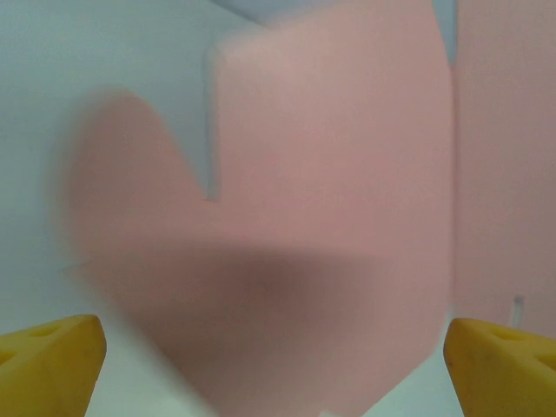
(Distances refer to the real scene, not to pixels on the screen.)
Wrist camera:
Prompt: Please give distance of point (94, 328) from point (172, 20).
Response: 0.379 m.

Prompt: What depth would a depth sensor at the camera report for point (45, 373)?
Response: 0.072 m.

Prompt: Say the depth of point (51, 399).
Response: 0.074 m.

Prompt: So how far away from us is point (172, 20) in this picture?
Response: 0.376 m.

Prompt: How much farther off is point (79, 95) than point (94, 328)?
Response: 0.190 m.

Prompt: How much distance separates the camera from point (151, 66)?
Response: 0.334 m.

Prompt: Give me the depth of point (509, 334).
Response: 0.080 m.

